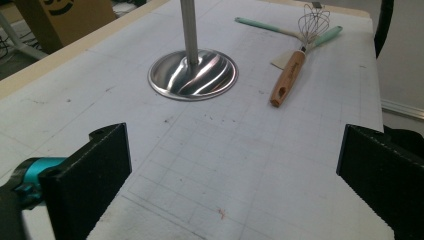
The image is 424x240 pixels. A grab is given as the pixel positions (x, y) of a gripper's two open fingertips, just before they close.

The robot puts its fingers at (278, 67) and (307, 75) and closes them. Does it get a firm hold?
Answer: Yes

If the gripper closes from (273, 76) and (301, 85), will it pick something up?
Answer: Yes

